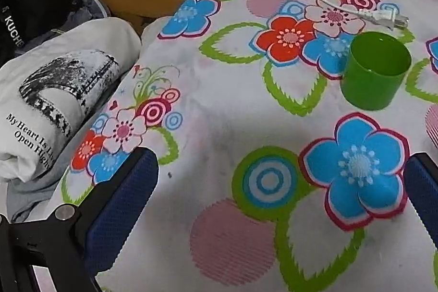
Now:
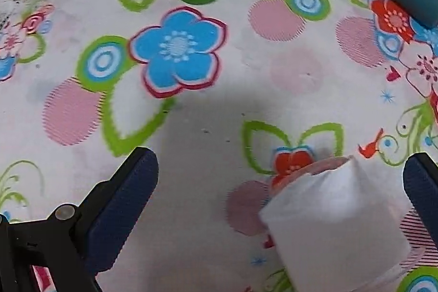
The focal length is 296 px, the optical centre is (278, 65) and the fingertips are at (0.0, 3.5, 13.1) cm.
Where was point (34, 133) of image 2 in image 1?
[178, 266]
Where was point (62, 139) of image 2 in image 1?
[222, 277]
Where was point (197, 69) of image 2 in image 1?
[384, 194]
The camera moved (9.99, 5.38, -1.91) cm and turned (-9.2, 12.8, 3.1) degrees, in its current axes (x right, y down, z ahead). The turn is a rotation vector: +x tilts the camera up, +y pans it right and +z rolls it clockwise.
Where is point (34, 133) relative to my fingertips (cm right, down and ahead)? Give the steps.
Match in image 1: (178, 266)
Lens distortion: too large to triangulate
Depth by eye ≈ 16.8 cm
Right of the camera ≈ -19.2 cm
Down from the camera ≈ 5.3 cm
From the fingertips = (right, down, depth) − fingertips = (-19.2, 5.3, 16.8) − (0.0, 3.5, 13.1) = (-19.2, 1.8, 3.7) cm
If I closed now, would that point be between the fingertips? no
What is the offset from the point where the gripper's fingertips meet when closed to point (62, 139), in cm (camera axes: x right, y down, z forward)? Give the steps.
Match in image 1: (222, 277)
Lens distortion: too large to triangulate
Depth by eye ≈ 17.3 cm
Right of the camera ≈ -16.2 cm
Down from the camera ≈ 5.5 cm
From the fingertips = (right, down, depth) − fingertips = (-16.2, 5.5, 17.3) − (0.0, 3.5, 13.1) = (-16.2, 2.0, 4.2) cm
If I closed now, would that point be between the fingertips? no
